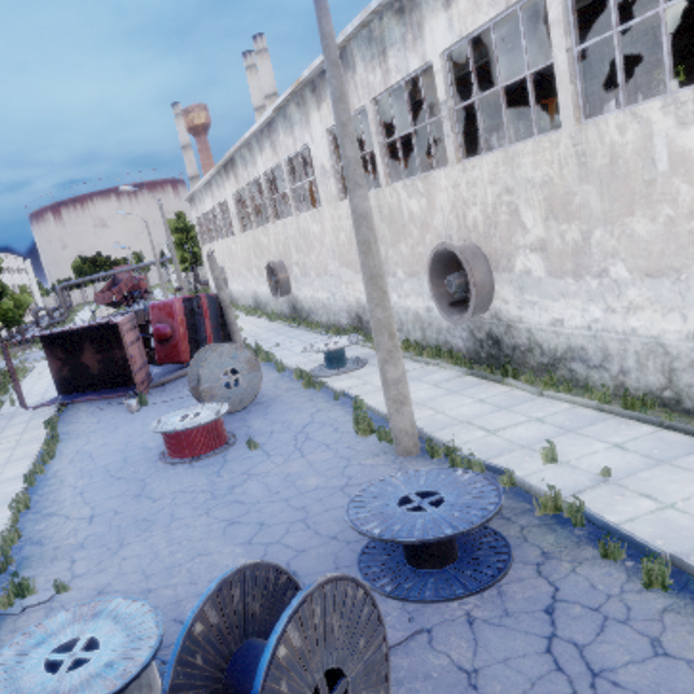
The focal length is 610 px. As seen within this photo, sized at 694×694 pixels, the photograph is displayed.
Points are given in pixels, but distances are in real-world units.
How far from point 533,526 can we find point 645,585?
188 centimetres

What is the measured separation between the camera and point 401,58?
57.4ft

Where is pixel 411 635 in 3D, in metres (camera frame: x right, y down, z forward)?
(0.70, 3.35, 7.12)

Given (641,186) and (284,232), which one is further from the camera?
(284,232)

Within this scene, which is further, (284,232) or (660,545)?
(284,232)

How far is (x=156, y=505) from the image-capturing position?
12.2 metres

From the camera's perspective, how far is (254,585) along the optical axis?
5.40 metres

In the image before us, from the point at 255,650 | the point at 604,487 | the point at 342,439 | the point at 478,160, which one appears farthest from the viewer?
the point at 478,160

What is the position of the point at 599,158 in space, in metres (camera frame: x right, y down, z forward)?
(4.46, -3.41, 12.35)

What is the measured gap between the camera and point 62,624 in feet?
22.4

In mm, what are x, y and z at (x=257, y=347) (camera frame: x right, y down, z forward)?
(-4108, 79, 27046)

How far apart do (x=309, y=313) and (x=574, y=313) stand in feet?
60.7

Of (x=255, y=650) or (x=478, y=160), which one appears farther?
(x=478, y=160)

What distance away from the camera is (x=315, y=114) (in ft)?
78.3

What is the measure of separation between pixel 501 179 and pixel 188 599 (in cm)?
1141

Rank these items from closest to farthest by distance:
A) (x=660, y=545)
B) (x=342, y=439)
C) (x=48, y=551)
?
(x=660, y=545)
(x=48, y=551)
(x=342, y=439)

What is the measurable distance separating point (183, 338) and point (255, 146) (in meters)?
12.2

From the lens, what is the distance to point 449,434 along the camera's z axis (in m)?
13.2

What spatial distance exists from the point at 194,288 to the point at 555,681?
2836 inches

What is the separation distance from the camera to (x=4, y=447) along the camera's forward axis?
63.7ft

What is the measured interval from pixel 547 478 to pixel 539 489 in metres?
0.65

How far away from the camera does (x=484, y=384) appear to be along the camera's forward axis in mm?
16102

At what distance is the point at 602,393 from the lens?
1312 cm
